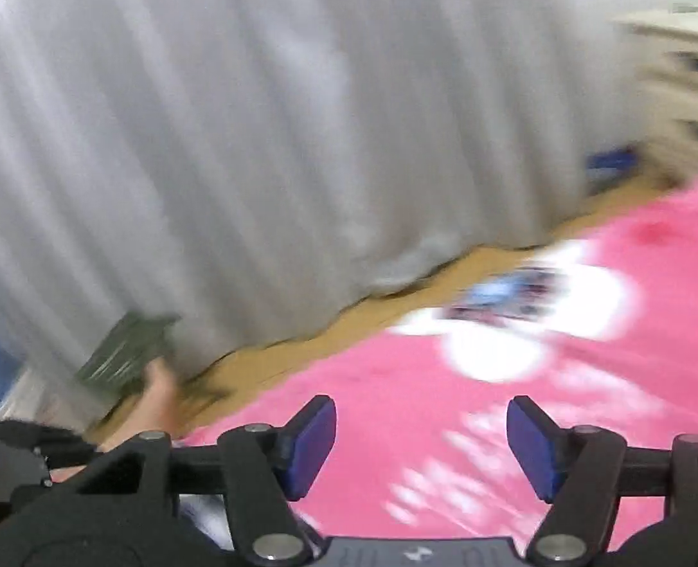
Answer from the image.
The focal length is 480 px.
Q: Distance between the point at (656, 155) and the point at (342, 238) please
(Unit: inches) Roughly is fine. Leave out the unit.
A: 38
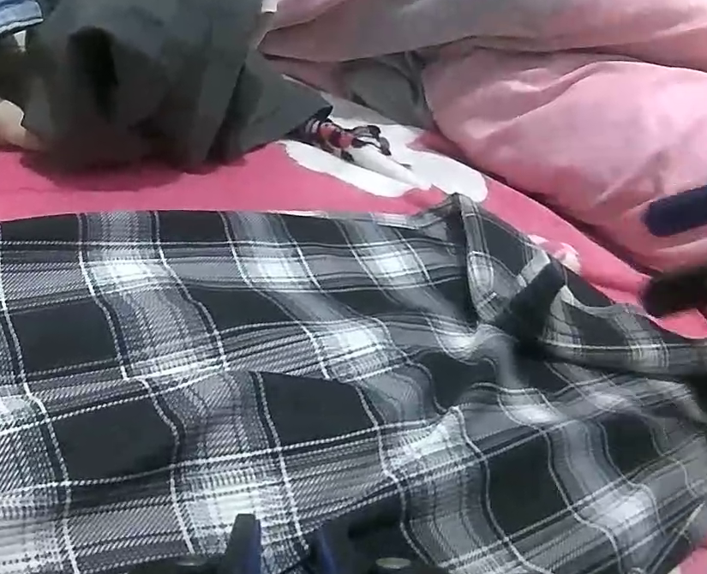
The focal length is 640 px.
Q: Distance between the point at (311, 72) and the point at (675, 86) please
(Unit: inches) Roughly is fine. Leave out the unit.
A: 12
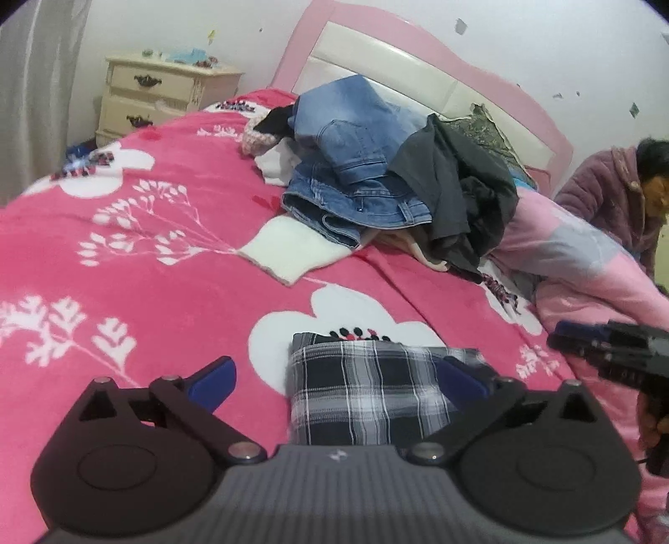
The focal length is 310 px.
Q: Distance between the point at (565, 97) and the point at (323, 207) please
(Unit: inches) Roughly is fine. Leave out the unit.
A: 60
